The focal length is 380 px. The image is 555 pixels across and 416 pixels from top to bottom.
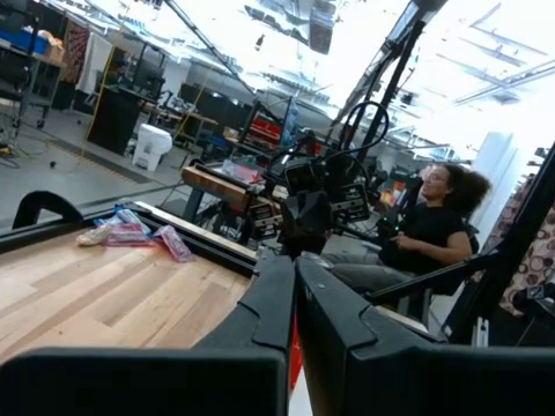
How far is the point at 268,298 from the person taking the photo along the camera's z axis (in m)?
0.077

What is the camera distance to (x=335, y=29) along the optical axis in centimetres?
466.9

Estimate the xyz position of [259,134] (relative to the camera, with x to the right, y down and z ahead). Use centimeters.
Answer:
(-16.5, -66.5, 340.0)

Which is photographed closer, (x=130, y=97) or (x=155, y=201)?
(x=155, y=201)

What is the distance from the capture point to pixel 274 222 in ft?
1.977

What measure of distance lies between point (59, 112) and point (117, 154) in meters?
1.077

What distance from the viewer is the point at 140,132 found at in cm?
539.3

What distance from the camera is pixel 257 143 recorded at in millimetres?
3361

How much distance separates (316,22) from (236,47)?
1096mm

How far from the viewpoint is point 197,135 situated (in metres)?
5.202

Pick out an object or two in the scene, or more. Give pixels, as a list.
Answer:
- seated person (428,232)

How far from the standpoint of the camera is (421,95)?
4.713 meters

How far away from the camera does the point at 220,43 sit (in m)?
5.008

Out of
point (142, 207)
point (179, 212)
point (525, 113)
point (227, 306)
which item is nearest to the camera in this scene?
point (227, 306)

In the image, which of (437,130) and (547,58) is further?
(437,130)

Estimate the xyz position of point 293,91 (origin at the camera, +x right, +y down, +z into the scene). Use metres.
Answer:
(0.206, -1.564, 5.066)

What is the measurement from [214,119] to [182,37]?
3.804ft

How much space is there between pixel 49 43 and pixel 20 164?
1.802 metres
